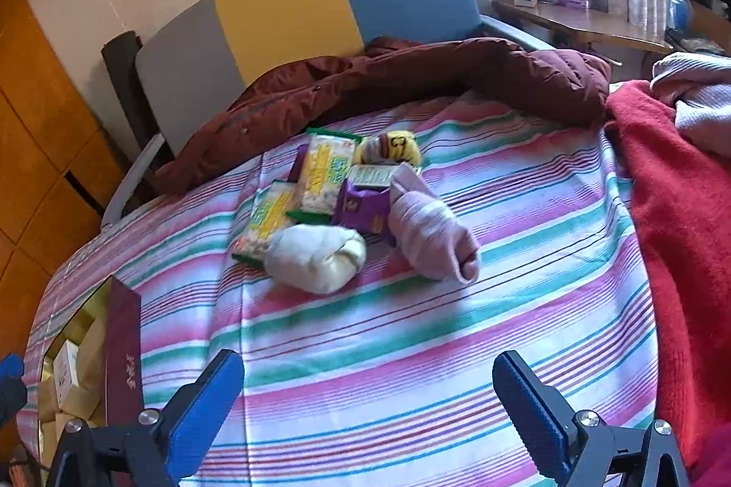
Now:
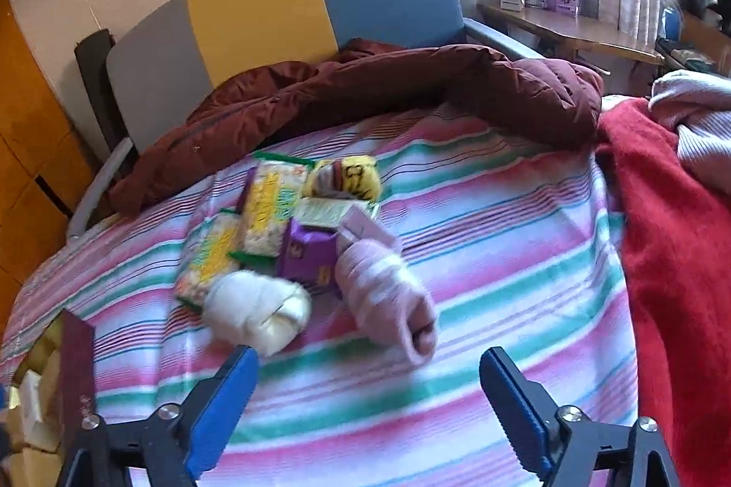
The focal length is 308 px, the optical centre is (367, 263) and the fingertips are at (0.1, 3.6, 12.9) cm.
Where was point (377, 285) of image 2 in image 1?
[428, 221]
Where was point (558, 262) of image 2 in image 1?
[576, 216]
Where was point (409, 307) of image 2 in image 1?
[455, 237]
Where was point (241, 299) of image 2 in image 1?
[305, 242]
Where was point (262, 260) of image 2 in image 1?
[319, 217]
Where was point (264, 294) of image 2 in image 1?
[327, 236]
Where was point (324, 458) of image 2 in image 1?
[380, 385]
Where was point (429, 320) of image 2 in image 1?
[472, 250]
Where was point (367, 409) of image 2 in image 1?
[420, 335]
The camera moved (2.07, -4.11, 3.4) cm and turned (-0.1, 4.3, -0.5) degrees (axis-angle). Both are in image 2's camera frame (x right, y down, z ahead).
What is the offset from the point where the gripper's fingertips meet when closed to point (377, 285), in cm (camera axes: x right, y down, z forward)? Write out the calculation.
Match in image 1: (428, 221)
Lens distortion: small
Without the rotation = (428, 221) rotated by (0.1, -4.3, 0.5) degrees = (405, 221)
Parallax in y = 221 - 285 = -64 px
Pixels from centre = 221 - 263 = -42 px
Depth = (focal length × move down - pixels from centre × move ahead) / parallax = (308 × (-4.11) - (-42) × 3.4) / (-64) = (-1265.88 - (-142.8)) / (-64) = -1123.08 / (-64) = 17.5 cm
Right of the camera = (x - centre x) × depth / focal length = (377 - 367) × 17.5 / 308 = 0.6 cm
Down from the camera = (y - centre y) × depth / focal length = (285 - 263) × 17.5 / 308 = 1.2 cm
From the fingertips = (right, down, depth) - fingertips = (0.6, 1.2, 17.5) - (0.1, 3.6, 12.9) = (0.5, -2.4, 4.6) cm
Would closing now pinch that exact spot? no
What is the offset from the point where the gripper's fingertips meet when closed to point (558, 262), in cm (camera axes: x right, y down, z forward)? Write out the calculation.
Match in image 1: (576, 216)
Lens distortion: too large to triangulate
Depth ≈ 21.0 cm
Right of the camera ≈ 15.1 cm
Down from the camera ≈ -0.1 cm
From the fingertips = (right, down, depth) - fingertips = (15.1, -0.1, 21.0) - (0.1, 3.6, 12.9) = (15.0, -3.7, 8.1) cm
Would closing now pinch that exact spot? no
